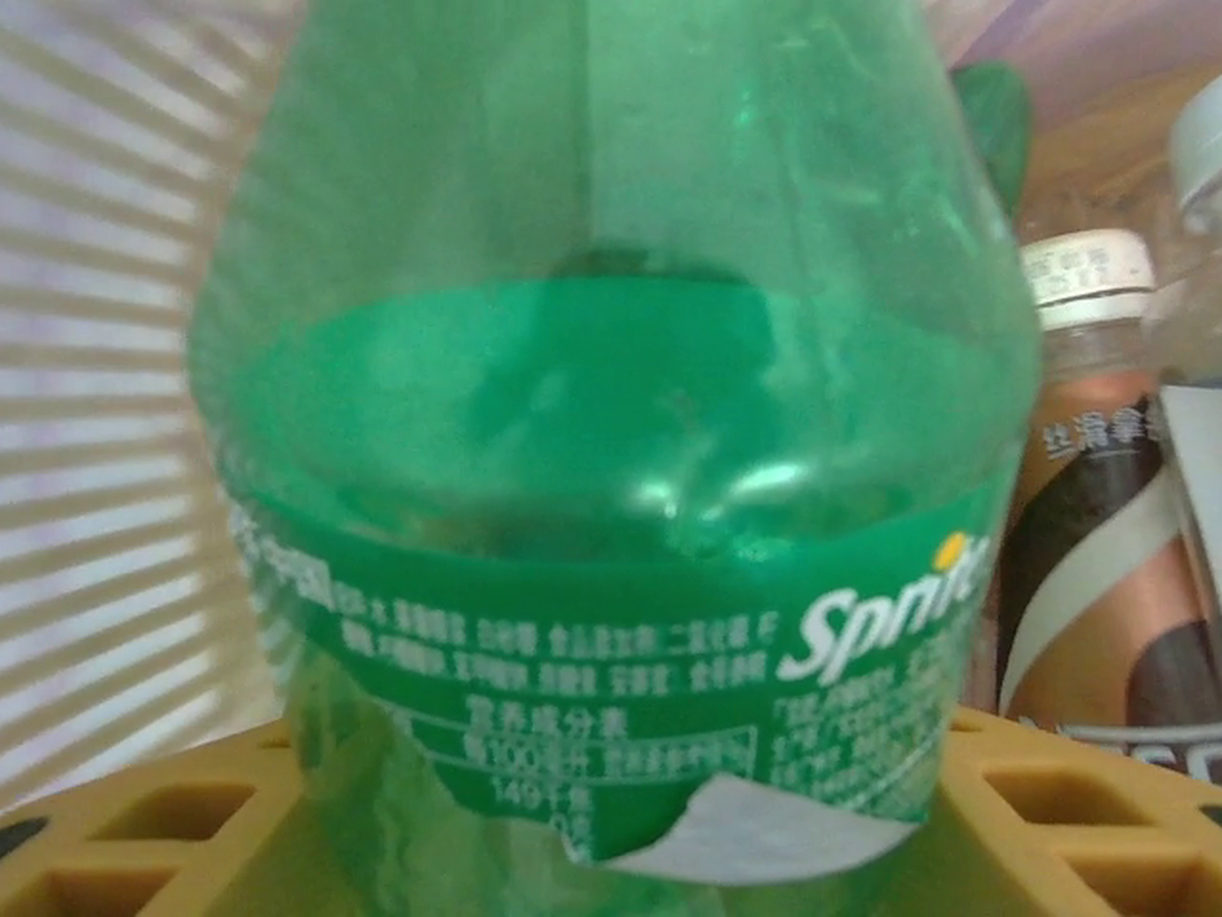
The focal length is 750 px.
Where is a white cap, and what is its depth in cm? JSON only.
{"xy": [1075, 268], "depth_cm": 14.1}
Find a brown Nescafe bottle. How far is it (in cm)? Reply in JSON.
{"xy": [1104, 663], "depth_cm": 13.3}
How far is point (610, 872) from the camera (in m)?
0.05
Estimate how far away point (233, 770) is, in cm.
7.2
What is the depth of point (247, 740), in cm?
7.8
